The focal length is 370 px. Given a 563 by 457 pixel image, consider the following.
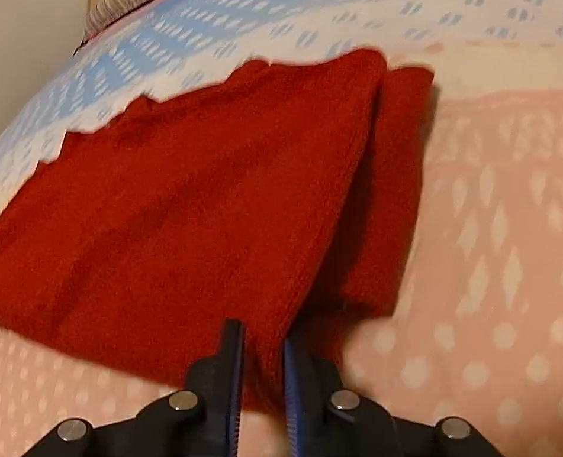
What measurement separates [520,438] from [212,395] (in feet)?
0.321

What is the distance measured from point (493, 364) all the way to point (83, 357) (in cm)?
19.9

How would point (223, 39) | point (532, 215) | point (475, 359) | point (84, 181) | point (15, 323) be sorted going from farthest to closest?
point (223, 39), point (84, 181), point (15, 323), point (532, 215), point (475, 359)

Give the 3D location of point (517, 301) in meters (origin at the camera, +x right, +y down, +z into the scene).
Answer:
(0.089, 0.027, 0.114)

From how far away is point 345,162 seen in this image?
16.0 centimetres

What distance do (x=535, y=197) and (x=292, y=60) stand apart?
0.780 feet

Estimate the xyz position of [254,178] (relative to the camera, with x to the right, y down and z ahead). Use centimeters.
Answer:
(-1.5, -2.7, 19.5)

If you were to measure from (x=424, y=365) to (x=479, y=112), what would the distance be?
152mm

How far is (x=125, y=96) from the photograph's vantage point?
0.430 meters

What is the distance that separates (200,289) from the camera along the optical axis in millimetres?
159

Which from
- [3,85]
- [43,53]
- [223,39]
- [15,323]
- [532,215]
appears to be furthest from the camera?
[43,53]

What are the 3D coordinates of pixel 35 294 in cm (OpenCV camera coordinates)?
(-16.6, 4.4, 20.3)

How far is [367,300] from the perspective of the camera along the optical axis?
131 mm

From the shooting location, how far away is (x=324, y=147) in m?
0.172

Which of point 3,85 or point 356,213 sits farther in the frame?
point 3,85

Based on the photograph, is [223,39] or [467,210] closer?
[467,210]

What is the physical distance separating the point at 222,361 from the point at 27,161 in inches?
22.42

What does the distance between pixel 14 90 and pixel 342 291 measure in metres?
2.323

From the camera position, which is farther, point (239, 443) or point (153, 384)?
point (153, 384)

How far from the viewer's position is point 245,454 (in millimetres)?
116

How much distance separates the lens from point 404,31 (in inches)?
10.62

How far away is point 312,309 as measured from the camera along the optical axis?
0.140 meters

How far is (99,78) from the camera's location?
2.029 ft
